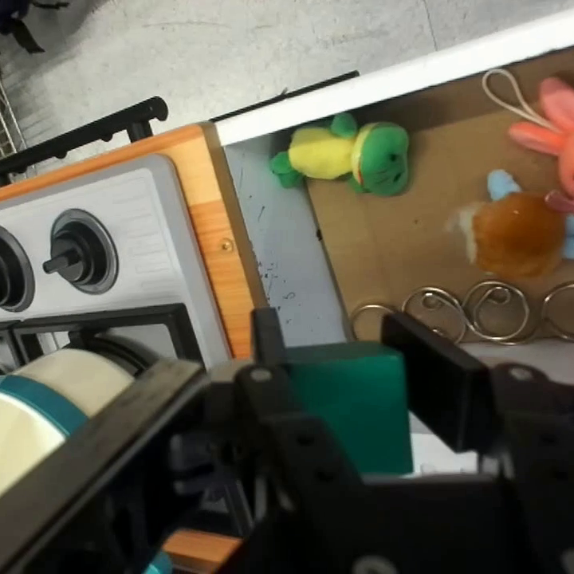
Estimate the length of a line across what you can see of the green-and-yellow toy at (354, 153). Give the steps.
Physical size ≈ 6.0 cm
Opposite edges: (289, 147), (407, 158)
Size in pixels = sqrt((407 - 289)^2 + (158 - 147)^2) = 119 px
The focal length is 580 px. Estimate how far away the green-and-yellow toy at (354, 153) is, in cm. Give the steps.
Distance = focal length * physical size / size in pixels = 580 * 6.0 / 119 = 29.2 cm
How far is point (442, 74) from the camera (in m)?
0.240
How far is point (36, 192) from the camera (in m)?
0.347
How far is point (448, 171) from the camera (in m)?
0.294
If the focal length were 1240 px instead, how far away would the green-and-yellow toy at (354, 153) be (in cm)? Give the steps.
Distance = focal length * physical size / size in pixels = 1240 * 6.0 / 119 = 62.5 cm
